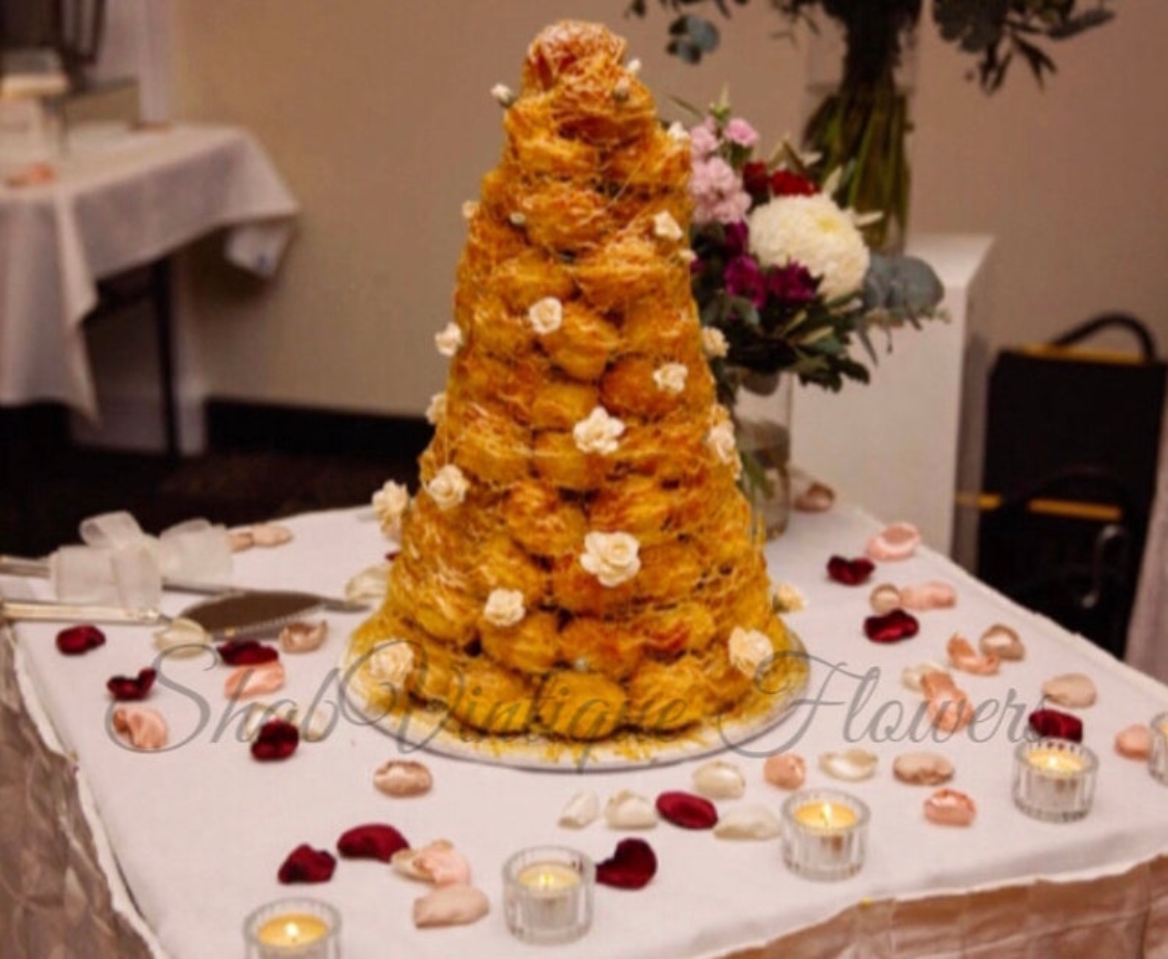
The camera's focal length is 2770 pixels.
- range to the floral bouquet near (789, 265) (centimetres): 216
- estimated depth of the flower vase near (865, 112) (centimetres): 275
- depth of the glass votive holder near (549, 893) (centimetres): 165
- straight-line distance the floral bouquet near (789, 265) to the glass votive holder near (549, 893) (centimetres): 68
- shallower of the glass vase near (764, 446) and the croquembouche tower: croquembouche tower
